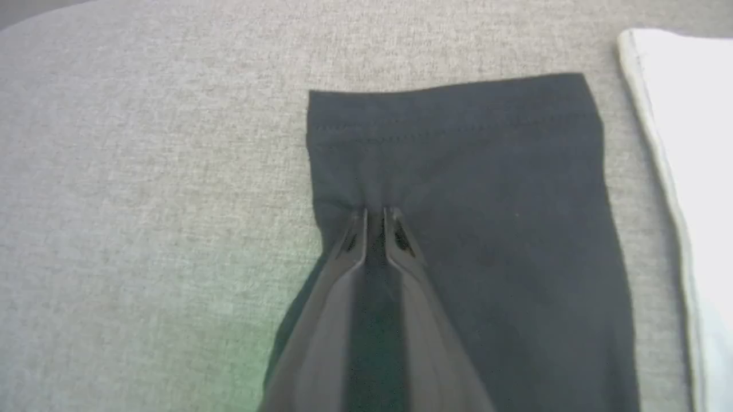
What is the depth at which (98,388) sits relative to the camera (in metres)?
0.104

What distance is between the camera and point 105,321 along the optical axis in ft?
0.354

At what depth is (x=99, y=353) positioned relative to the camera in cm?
10.6

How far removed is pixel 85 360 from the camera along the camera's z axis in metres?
0.107

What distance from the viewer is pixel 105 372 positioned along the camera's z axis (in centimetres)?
10.5

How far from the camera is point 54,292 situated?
0.114 m
